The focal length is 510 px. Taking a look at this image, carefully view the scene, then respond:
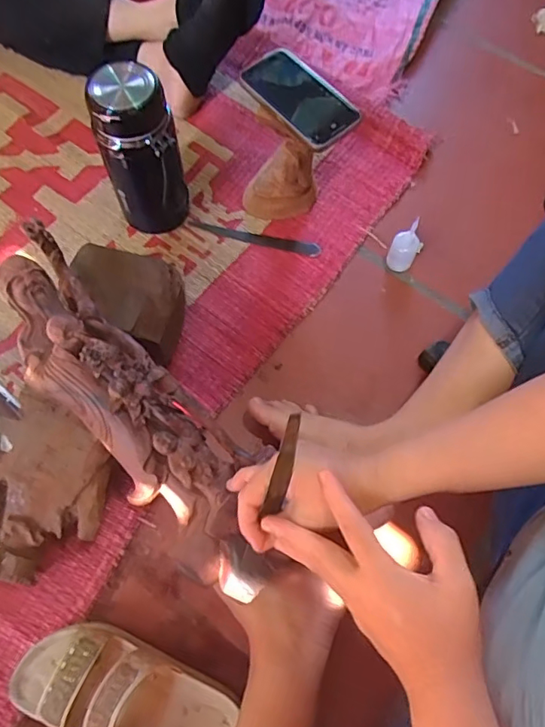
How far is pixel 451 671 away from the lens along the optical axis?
1.000 feet

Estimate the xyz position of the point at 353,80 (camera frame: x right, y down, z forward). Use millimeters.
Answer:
(135, -472, 850)

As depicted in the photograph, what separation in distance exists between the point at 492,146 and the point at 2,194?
0.759 metres

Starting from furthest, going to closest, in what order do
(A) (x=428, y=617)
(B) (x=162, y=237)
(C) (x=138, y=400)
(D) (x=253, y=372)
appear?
(B) (x=162, y=237)
(D) (x=253, y=372)
(C) (x=138, y=400)
(A) (x=428, y=617)

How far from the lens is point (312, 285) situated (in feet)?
2.322

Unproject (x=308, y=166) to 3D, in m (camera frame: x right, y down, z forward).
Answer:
(0.048, -0.264, 0.685)

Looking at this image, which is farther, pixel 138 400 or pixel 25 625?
pixel 25 625

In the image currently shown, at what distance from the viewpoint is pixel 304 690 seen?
43.6 centimetres

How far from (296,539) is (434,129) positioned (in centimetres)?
71.6

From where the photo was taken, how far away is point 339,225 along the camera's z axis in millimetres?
748

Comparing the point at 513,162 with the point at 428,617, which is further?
the point at 513,162

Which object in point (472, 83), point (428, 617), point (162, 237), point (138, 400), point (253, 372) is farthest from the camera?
point (472, 83)

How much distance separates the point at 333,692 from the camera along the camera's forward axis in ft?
1.729

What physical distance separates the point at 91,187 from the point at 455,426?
0.640 metres

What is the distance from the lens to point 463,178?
31.39 inches

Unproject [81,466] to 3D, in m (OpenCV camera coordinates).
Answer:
(-0.195, 0.105, 0.521)

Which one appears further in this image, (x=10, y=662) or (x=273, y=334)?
(x=273, y=334)

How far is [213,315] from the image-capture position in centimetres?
68.5

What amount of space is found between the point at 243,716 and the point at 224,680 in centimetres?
11.6

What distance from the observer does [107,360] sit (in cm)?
47.1

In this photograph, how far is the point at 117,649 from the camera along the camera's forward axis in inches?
20.25

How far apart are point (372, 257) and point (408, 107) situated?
293mm

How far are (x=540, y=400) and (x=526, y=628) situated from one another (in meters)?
0.144
